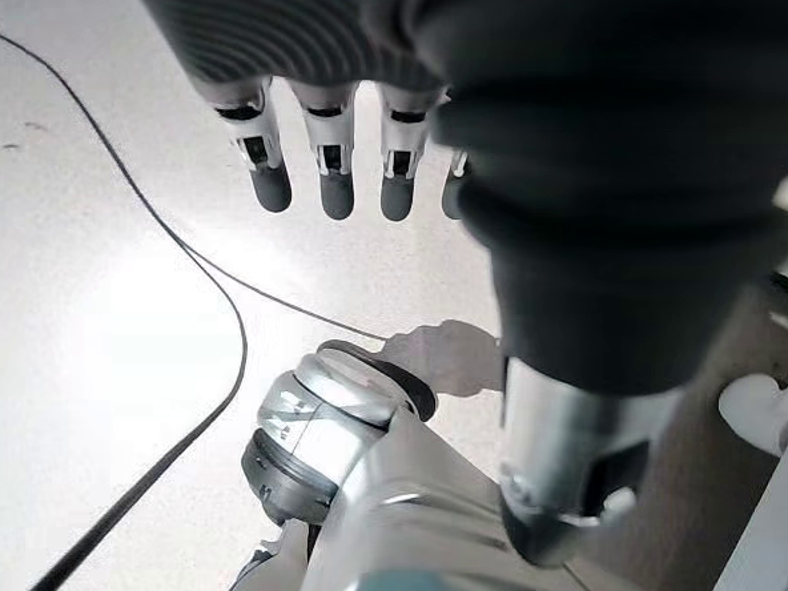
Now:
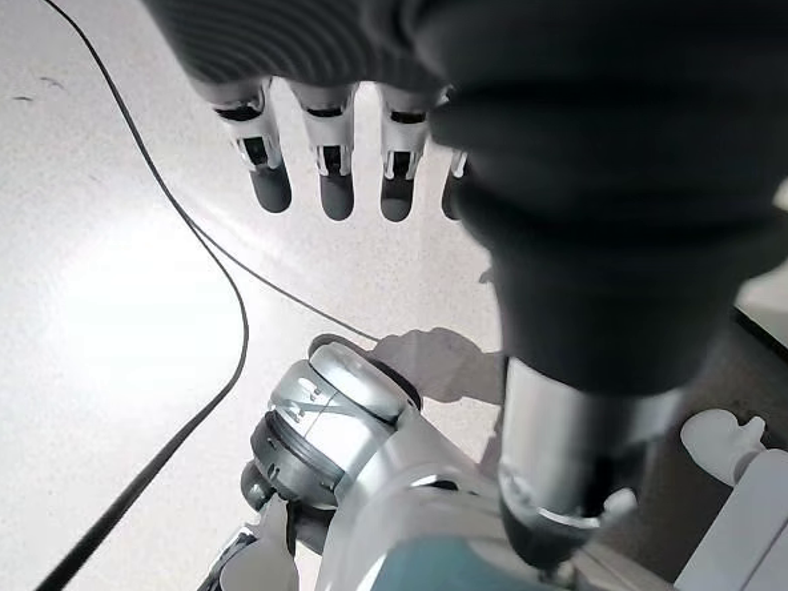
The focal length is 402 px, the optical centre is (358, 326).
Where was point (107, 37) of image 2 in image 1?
[83, 75]
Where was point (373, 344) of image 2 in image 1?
[381, 343]
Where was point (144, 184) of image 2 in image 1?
[135, 213]
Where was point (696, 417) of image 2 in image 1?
[734, 384]
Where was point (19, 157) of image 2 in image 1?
[14, 203]
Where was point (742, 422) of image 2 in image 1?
[783, 386]
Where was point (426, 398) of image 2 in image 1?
[441, 394]
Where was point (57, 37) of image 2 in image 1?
[37, 82]
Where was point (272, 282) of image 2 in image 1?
[269, 295]
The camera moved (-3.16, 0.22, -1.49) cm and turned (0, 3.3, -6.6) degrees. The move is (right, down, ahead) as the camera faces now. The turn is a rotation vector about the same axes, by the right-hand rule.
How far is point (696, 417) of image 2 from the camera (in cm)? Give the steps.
Same point in image 1: (734, 384)
Lens distortion: small
With the camera's turn undone = (734, 384) rotated by (0, -3.3, 6.6) degrees = (684, 421)
Disparity in x = 684 − 696 = -12 px
Pixels from centre = 684 − 358 = 326 px
Depth = (focal length × move right − pixels from centre × move ahead) ÷ disparity = (402 × (-3.16) − 326 × (-1.49)) ÷ (-12) = (-1270.32 − (-485.74)) ÷ (-12) = -784.58 ÷ (-12) = 65.4 cm
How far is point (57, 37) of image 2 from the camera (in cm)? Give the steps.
Same point in image 1: (37, 82)
Lens distortion: small
With the camera's turn undone = (37, 82) rotated by (0, -3.3, 6.6) degrees = (30, 32)
Disparity in x = 30 − 57 = -27 px
Pixels from centre = 30 − 358 = -328 px
Depth = (focal length × move right − pixels from centre × move ahead) ÷ disparity = (402 × (-3.16) − (-328) × (-1.49)) ÷ (-27) = (-1270.32 − 488.72) ÷ (-27) = -1759.04 ÷ (-27) = 65.1 cm
